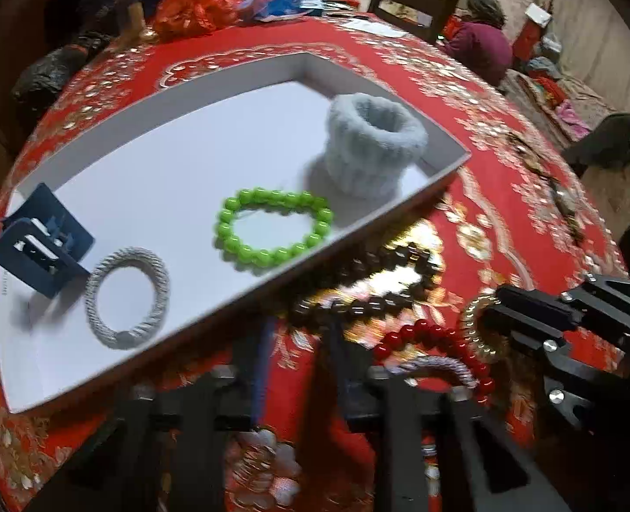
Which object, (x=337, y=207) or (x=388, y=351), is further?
(x=337, y=207)

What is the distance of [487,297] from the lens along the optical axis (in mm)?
142

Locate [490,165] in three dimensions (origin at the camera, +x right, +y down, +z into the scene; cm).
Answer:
(17.6, -9.0, 21.7)

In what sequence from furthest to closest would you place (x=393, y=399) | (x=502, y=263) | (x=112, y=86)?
(x=112, y=86), (x=502, y=263), (x=393, y=399)

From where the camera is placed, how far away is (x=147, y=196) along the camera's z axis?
161mm

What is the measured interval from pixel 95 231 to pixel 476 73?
68.60 inches

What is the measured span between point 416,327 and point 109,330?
16.7 centimetres

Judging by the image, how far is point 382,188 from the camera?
162 millimetres

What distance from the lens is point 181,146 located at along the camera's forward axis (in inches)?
7.43

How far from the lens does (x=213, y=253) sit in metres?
0.144

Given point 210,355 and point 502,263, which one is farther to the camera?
point 502,263

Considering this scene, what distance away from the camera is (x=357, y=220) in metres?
0.163

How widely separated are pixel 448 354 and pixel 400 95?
27.7cm

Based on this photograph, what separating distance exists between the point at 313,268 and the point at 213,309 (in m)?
0.061

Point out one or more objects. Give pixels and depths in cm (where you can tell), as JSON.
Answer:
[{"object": "pale knitted cuff", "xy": [370, 143], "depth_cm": 13.4}, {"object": "blue hair clip", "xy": [40, 245]}, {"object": "green bead bracelet", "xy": [273, 232]}, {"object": "white tray", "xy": [197, 118], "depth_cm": 21.1}, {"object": "grey cord ring", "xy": [128, 298]}]

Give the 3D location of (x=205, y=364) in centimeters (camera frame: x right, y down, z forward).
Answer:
(-5.3, 5.3, 11.7)

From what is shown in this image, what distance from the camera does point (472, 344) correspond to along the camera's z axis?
12.7 cm

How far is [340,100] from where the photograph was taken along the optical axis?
14.8 centimetres
